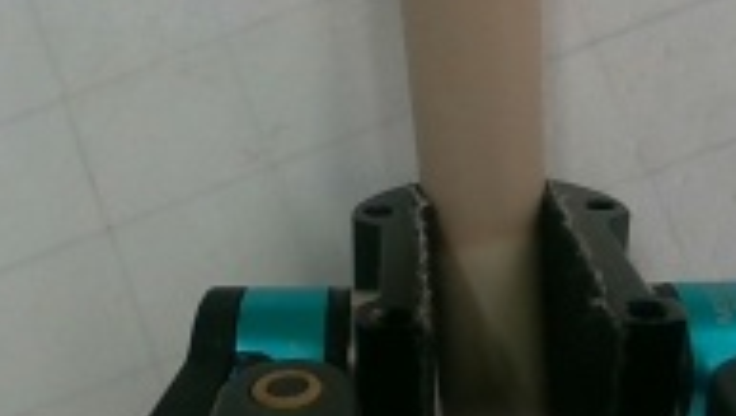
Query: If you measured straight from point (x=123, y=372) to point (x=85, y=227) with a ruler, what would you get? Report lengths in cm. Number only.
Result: 2.1
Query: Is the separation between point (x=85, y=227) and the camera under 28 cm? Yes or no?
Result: yes
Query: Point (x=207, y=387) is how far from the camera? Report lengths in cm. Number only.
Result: 7.6
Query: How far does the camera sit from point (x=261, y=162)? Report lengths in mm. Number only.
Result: 116
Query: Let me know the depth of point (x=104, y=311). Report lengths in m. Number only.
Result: 0.115
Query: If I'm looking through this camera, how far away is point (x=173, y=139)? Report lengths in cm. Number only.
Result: 11.7
